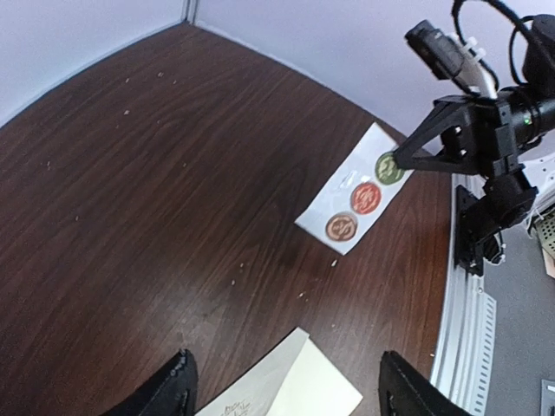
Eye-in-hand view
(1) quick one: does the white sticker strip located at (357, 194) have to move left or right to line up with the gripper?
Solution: left
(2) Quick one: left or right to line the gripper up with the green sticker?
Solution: right
